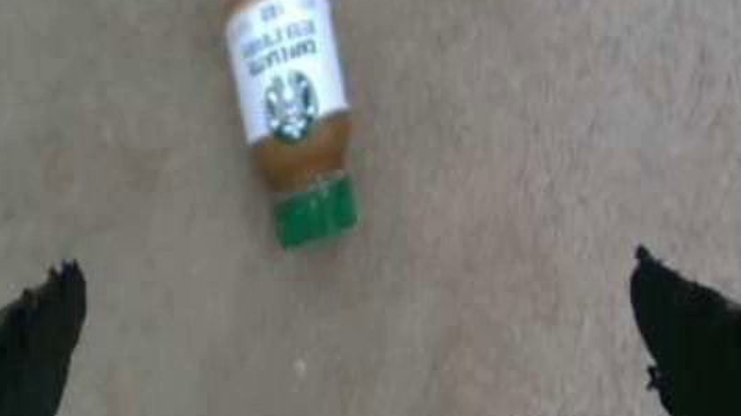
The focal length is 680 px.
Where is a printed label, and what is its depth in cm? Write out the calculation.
Position in the image: (281, 36)
Edge pixels: (234, 76), (338, 58)
Apparent span = sqrt((338 - 234)**2 + (76 - 58)**2) = 106 px
Actual span ~ 4.8 cm
Distance = focal length * actual span / apparent span = 680 * 4.8 / 106 = 30.8 cm
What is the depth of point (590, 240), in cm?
38.4
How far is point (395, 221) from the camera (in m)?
0.360
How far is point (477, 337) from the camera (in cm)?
36.8
